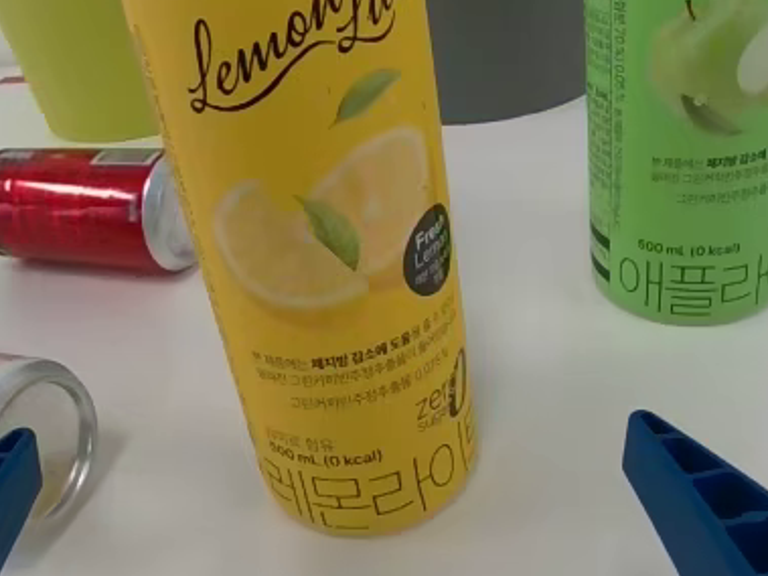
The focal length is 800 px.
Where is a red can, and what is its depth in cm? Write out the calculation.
Position in the image: (104, 207)
Edge pixels: (83, 149), (83, 264)
Size in pixels = 264 - 149 = 115 px
Real size ≈ 5.1 cm
Distance from the camera = focal length * real size / size in pixels = 800 * 5.1 / 115 = 35.5 cm
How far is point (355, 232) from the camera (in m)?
0.17
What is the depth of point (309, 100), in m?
0.15
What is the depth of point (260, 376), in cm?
18.9
